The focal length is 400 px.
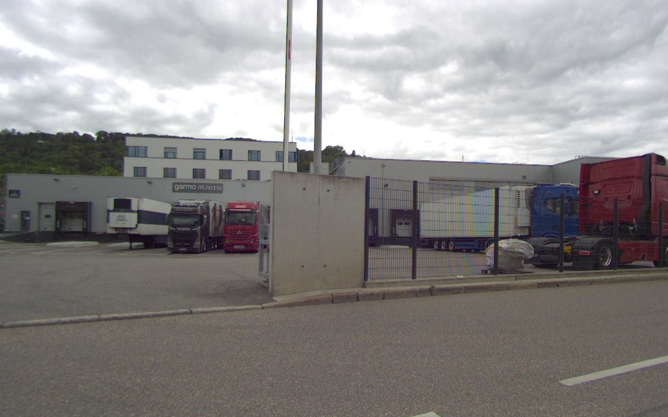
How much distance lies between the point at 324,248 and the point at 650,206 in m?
12.6

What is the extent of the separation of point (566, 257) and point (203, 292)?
39.0ft

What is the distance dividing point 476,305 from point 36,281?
8.37 metres

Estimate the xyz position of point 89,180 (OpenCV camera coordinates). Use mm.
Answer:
(-27166, -3008, 45420)

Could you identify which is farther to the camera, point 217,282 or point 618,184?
point 618,184

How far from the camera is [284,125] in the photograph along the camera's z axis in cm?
801

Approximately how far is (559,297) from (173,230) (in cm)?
2677

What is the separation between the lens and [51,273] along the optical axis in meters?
9.22

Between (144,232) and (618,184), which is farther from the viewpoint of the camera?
(144,232)

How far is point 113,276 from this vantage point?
347 inches

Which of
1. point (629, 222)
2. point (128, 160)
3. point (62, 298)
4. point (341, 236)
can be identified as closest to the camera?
point (62, 298)

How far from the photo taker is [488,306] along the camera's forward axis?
276 inches

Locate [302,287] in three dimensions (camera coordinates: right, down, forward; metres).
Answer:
(-0.58, 1.43, 7.54)

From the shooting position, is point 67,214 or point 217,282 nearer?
point 217,282

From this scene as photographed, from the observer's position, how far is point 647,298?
8.19 metres

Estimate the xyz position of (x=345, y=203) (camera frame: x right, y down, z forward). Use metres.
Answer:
(0.23, -0.10, 8.00)

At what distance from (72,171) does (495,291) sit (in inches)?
1950

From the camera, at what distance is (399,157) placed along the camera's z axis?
160 ft

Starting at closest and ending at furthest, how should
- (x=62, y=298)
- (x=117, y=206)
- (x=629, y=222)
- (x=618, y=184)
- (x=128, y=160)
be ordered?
1. (x=62, y=298)
2. (x=629, y=222)
3. (x=618, y=184)
4. (x=117, y=206)
5. (x=128, y=160)

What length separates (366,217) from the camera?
8.20 m

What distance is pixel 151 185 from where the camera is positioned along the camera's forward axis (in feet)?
151

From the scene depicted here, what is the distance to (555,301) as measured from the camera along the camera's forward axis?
7.63 metres

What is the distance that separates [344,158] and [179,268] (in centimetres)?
3846
